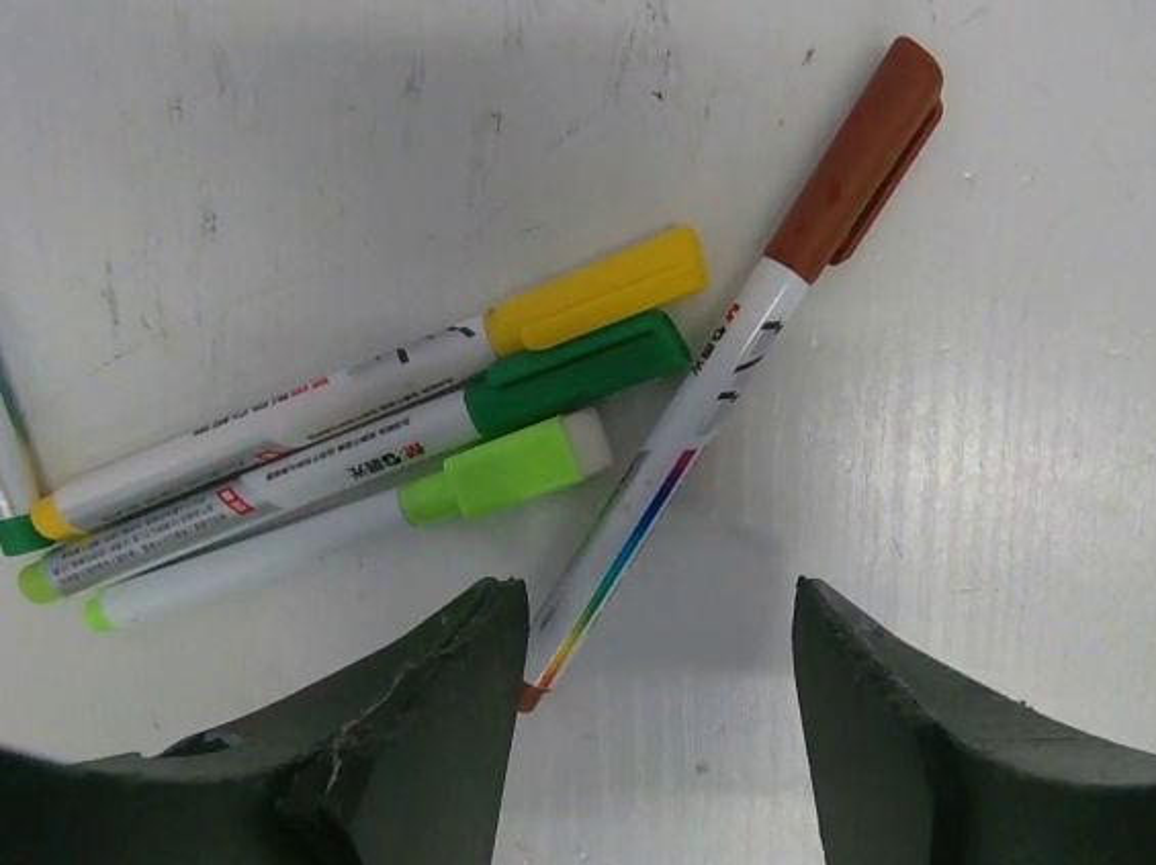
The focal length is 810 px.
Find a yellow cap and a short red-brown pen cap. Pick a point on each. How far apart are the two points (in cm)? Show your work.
Yellow cap: at (661, 270), depth ≈ 14.0 cm
Short red-brown pen cap: at (893, 117), depth ≈ 13.5 cm
Gap in the image plane ≈ 4.7 cm
Depth gap = 14.0 − 13.5 = 0.5 cm
Distance = √(gap in the image plane² + depth gap²) = √(4.7² + 0.5²) = 4.7 cm
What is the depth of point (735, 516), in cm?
15.9
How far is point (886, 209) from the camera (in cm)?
14.7
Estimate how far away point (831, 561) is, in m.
0.160
